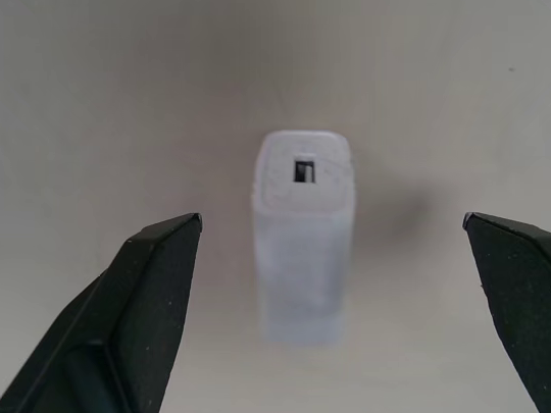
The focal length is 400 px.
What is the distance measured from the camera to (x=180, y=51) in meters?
0.096

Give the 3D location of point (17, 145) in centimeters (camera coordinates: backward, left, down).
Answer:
(-12.0, 7.5, -1.8)

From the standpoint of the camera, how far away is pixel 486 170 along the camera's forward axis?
0.360 feet

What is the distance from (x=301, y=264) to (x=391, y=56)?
0.055m

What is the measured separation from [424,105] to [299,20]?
0.038 metres

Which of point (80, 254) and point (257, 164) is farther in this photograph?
point (80, 254)

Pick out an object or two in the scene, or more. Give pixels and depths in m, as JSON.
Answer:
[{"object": "charger", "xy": [304, 246], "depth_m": 0.097}]

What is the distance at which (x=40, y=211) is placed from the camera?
0.136 m

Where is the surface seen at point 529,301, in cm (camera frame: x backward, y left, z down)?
(-7.5, -4.9, 1.8)

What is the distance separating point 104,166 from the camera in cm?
12.1

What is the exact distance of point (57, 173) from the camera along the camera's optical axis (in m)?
0.125

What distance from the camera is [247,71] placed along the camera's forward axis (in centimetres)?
9.8

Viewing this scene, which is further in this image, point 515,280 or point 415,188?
point 415,188

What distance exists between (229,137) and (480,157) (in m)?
0.069

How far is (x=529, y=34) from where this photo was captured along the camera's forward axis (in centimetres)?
8.8

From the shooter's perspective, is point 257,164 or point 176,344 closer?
point 176,344

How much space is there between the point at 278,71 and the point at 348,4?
22 millimetres

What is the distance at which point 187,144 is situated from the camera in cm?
11.2
